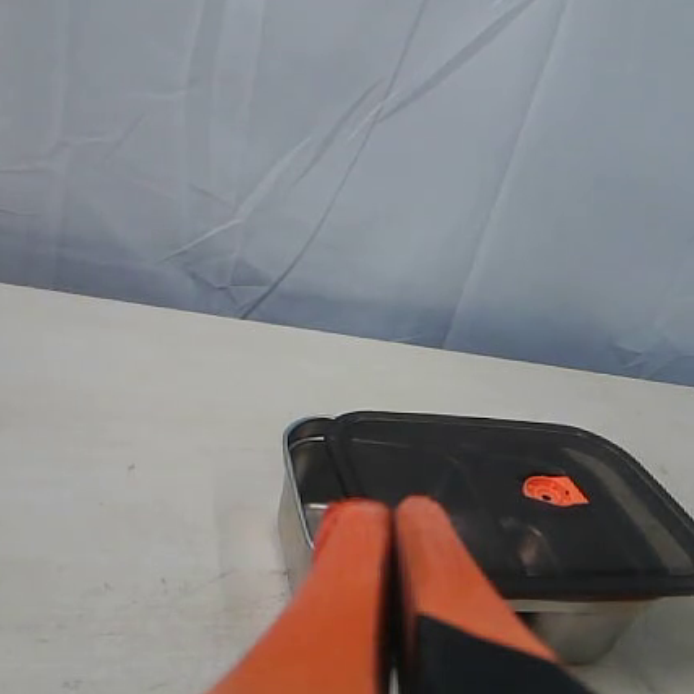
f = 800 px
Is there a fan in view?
No
